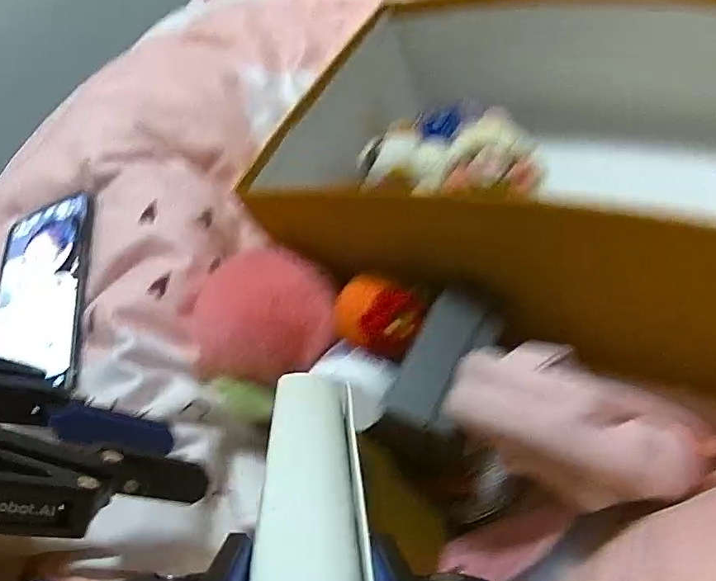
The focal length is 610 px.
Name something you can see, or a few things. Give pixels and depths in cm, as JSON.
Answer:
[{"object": "open orange box", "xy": [571, 276], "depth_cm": 25.3}, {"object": "flat white box", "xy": [310, 532], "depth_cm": 11.5}, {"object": "lit phone", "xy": [42, 293], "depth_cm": 35.2}]

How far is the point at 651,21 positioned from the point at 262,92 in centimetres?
32.1

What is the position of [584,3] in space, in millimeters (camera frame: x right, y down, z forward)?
(146, -190, 351)

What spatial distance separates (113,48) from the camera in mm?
1533

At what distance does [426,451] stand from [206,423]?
0.116 m

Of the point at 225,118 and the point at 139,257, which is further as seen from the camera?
the point at 225,118

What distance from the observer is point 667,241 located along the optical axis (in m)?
0.209

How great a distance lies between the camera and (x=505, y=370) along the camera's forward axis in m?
0.232

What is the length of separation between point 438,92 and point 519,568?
1.225 ft

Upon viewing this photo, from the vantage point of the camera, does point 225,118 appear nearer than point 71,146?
No

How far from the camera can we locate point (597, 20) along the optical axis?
35.6 centimetres

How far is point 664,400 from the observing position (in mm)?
270

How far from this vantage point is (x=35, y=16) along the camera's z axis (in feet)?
4.345

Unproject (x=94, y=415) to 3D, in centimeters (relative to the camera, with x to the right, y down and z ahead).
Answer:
(-11.0, 5.0, 23.8)

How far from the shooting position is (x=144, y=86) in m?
0.457

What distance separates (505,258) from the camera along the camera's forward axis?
26.7 centimetres

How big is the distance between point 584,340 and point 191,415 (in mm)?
197

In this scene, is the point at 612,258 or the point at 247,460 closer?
the point at 612,258
